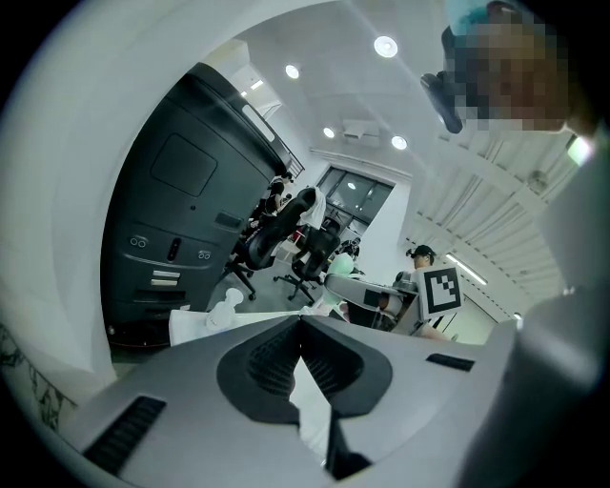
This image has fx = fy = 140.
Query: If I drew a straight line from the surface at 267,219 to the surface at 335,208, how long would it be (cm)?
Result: around 509.6 cm
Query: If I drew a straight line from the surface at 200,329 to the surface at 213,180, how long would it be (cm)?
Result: around 40.3 cm
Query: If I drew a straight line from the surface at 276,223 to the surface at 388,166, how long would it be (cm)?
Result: around 552.8 cm
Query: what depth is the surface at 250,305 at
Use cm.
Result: around 122.2 cm
